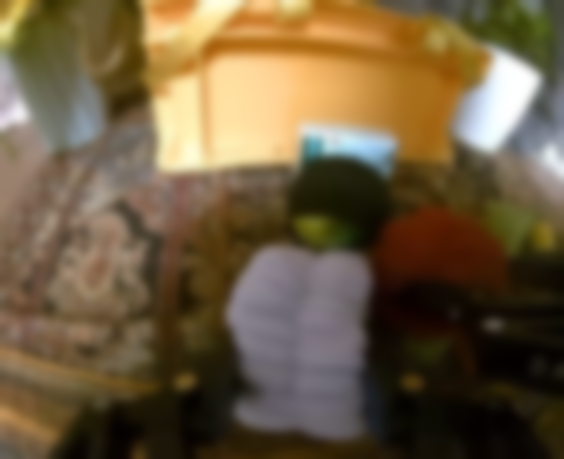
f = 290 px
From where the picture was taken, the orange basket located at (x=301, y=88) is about 20 cm away.
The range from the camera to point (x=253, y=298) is 11 cm.
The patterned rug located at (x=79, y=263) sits 16 cm from the camera.
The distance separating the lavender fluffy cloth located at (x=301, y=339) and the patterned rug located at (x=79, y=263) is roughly 16 cm.
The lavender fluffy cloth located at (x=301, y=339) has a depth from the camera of 10 cm.
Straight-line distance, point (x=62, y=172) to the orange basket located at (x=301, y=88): 24 cm.
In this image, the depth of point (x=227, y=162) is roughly 22 cm.
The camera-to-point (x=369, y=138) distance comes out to 19 cm.
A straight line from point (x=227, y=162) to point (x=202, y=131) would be 3 cm long.
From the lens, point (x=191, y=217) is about 20 cm away.
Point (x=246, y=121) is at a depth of 21 cm.
